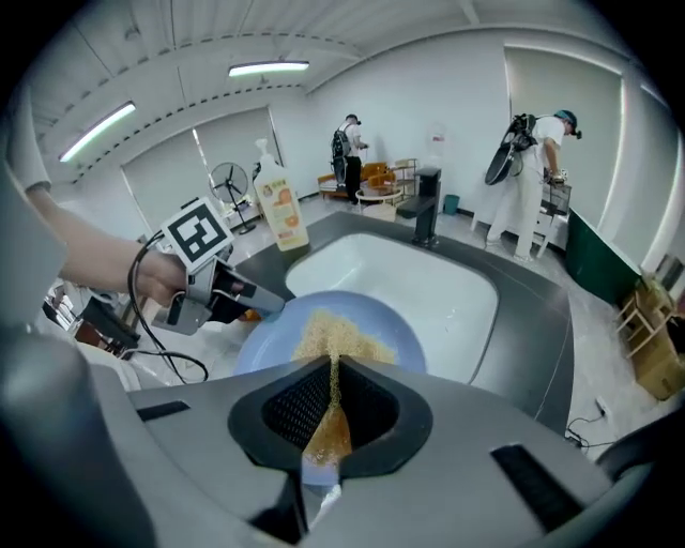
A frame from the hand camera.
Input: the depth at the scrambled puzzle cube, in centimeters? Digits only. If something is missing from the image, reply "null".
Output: null
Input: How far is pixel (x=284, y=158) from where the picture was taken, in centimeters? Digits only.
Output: 304
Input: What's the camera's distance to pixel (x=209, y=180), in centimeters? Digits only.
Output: 245
